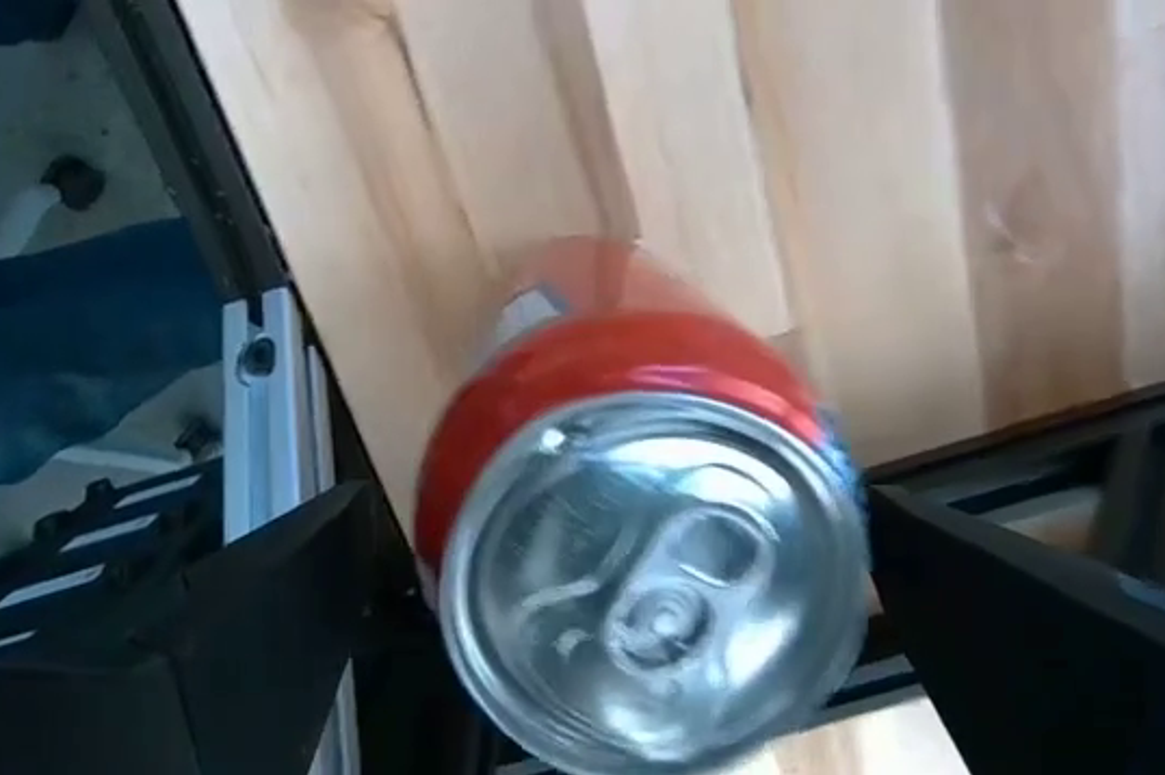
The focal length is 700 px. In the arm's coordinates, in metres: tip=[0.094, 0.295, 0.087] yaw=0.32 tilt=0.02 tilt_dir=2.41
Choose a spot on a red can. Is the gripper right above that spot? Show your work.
Red can: at (639, 522)
Where the gripper would land: (638, 508)
Offset right in the image: about -0.002 m
Offset up in the image: about 0.010 m
Image right, in the arm's axes = (cos(yaw), sin(yaw)) = (cos(0.32), sin(0.32)) = (0.949, 0.315)
Image up, in the arm's axes = (-sin(yaw), cos(yaw)) = (-0.315, 0.949)
Move = offset right * image right + offset up * image up = -0.002 * (0.949, 0.315) + 0.010 * (-0.315, 0.949) = (-0.005, 0.009) m
New position = tip + move = (0.094, 0.295) + (-0.005, 0.009) = (0.089, 0.304) m
Length of the move = sqrt((-0.005)^2 + 0.009^2) = 0.010 m
Lined up (within 0.02 m)? 0.010 < 0.02, so yes
